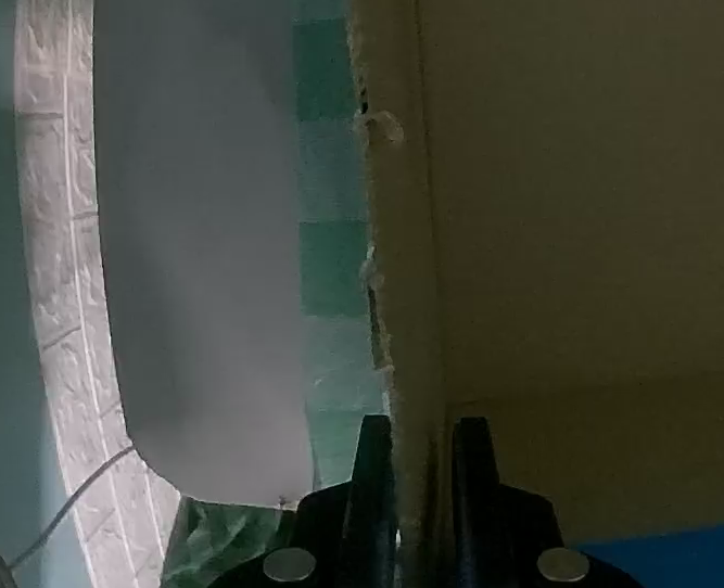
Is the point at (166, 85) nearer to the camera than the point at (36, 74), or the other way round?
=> the point at (166, 85)
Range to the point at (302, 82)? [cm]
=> 18.9 centimetres
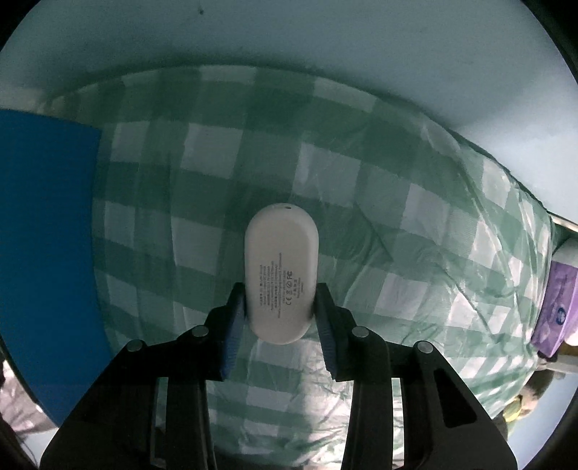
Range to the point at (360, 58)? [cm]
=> 9.7 centimetres
